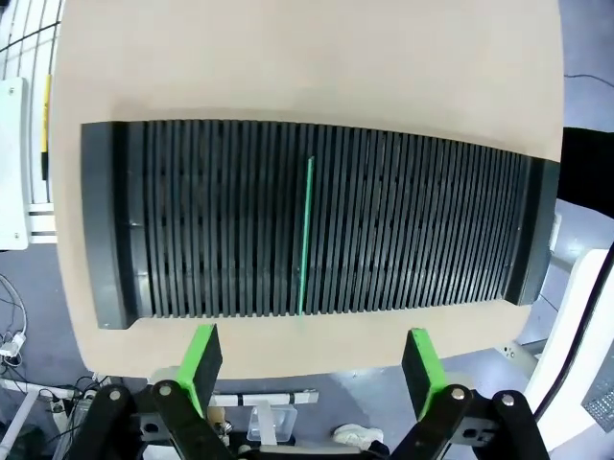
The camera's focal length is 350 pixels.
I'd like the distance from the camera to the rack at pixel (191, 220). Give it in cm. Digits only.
28.1
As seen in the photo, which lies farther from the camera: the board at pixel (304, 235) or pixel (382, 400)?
pixel (382, 400)
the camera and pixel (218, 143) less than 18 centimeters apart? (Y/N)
N.
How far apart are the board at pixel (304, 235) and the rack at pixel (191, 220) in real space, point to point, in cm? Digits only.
9.9
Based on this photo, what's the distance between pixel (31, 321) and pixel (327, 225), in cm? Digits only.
152.0
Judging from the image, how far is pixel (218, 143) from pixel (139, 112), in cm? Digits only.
8.2
